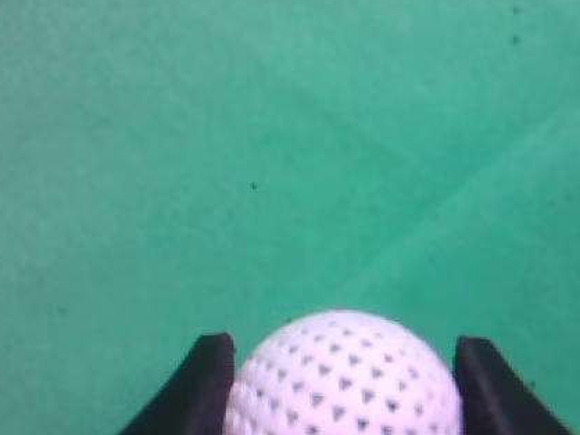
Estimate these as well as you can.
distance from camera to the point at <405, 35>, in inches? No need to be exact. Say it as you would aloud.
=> six inches
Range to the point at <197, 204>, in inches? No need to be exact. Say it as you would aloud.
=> six inches
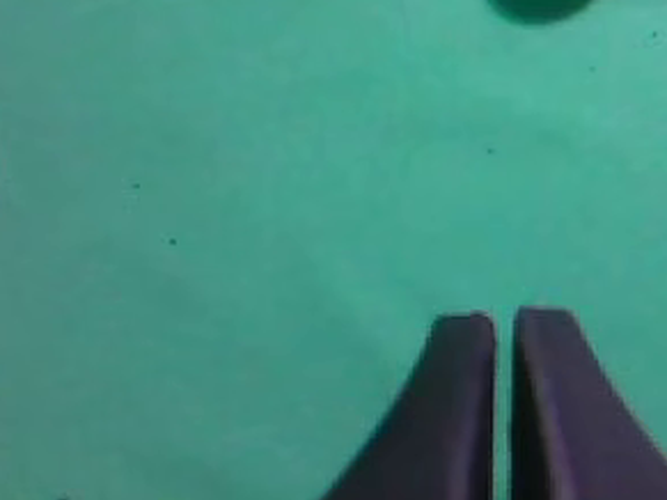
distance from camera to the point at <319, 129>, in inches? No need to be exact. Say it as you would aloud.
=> thirteen inches
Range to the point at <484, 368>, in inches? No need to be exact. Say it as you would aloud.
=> four inches
